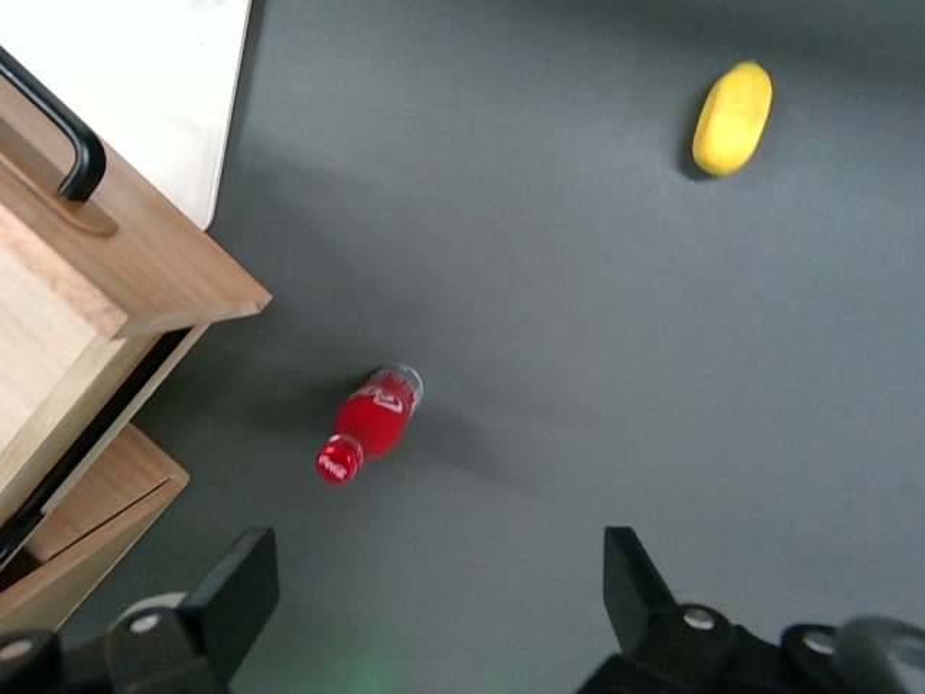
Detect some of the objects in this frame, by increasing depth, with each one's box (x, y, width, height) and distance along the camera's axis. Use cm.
wooden drawer box: [0, 49, 270, 581], 24.1 cm
red plastic bottle: [317, 364, 106, 120], 42.3 cm
yellow mango: [692, 62, 80, 113], 43.8 cm
white board: [0, 0, 250, 228], 50.9 cm

